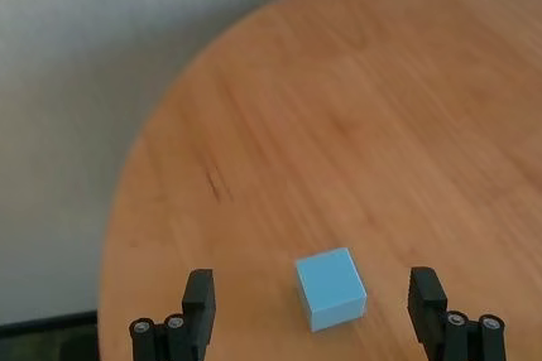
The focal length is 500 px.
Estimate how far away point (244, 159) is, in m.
0.353
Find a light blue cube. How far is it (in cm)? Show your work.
Pixel: (332, 292)
Edges: (320, 254), (342, 322)
Apparent size = √((342 − 320)² + (322 − 254)²) = 71 px
Physical size ≈ 3.8 cm
Depth = focal length × physical size ÷ apparent size = 500 × 3.8 ÷ 71 = 26.8 cm
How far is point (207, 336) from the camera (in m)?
0.153
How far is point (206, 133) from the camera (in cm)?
37.1
